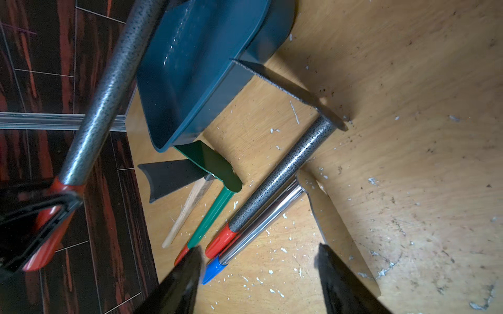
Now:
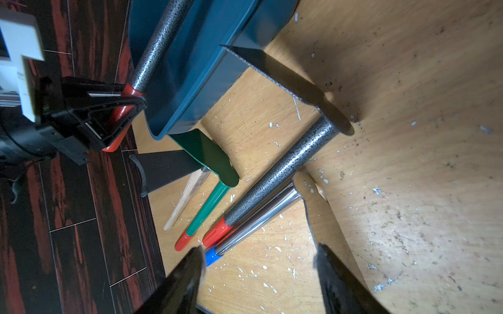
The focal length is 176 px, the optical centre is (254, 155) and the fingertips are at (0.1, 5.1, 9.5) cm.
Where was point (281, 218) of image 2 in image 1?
[285, 218]
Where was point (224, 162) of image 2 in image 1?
[227, 169]
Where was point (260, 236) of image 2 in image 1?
[264, 240]
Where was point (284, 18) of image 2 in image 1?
[281, 38]
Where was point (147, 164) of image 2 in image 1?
[153, 173]
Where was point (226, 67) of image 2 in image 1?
[230, 81]
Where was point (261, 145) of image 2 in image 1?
[262, 150]
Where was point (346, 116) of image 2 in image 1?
[340, 117]
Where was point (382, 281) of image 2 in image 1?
[384, 266]
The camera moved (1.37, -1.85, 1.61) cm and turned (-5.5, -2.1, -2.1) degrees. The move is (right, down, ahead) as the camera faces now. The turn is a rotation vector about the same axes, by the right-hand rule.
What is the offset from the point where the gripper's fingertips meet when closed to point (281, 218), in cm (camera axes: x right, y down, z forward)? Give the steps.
In image 1: (285, 218)
Lens distortion: small
Corrected for the turn = (285, 218) rotated by (5.5, 2.1, 2.1) degrees = (289, 201)
Parallax in y = 201 - 218 = -17 px
Pixels from centre = 201 - 155 = 46 px
Depth = (focal length * move down - pixels from centre * move ahead) / parallax = (176 * (-1.85) - 46 * 1.61) / (-17) = (-325.6 - 74.06) / (-17) = -399.66 / (-17) = 23.5 cm
Right of the camera ≈ 3.6 cm
Down from the camera ≈ 7.9 cm
From the fingertips = (right, down, depth) - fingertips = (3.6, 7.9, 23.5) - (0.1, 5.1, 9.5) = (3.5, 2.8, 14.0) cm
Between the fingers? no
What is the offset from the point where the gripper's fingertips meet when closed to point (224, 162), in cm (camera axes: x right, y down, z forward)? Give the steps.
In image 1: (227, 169)
Lens distortion: small
Corrected for the turn = (227, 169) rotated by (5.5, 2.1, 2.1) degrees = (233, 151)
Parallax in y = 151 - 162 = -11 px
Pixels from centre = 151 - 155 = -4 px
Depth = (focal length * move down - pixels from centre * move ahead) / parallax = (176 * (-1.85) - (-4) * 1.61) / (-11) = (-325.6 - (-6.44)) / (-11) = -319.16 / (-11) = 29.0 cm
Right of the camera ≈ -4.9 cm
Down from the camera ≈ 1.0 cm
From the fingertips = (right, down, depth) - fingertips = (-4.9, 1.0, 29.0) - (0.1, 5.1, 9.5) = (-5.0, -4.1, 19.5) cm
Between the fingers? no
